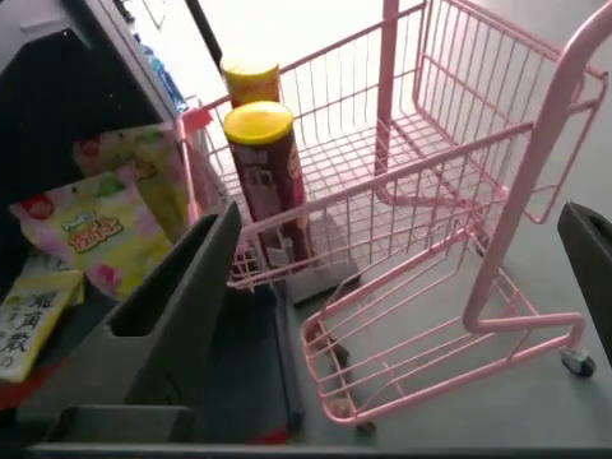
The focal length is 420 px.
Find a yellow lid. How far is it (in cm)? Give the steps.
Position in the image: (258, 123)
Edge pixels: (223, 123), (292, 123)
Size in the image = 292 - 223 = 69 px
True size ≈ 6.7 cm
Distance from the camera = focal length × true size / size in the image = 420 × 6.7 / 69 = 40.8 cm
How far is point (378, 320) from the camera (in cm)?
114.0
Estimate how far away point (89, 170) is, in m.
0.693
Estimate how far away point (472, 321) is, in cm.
68.5
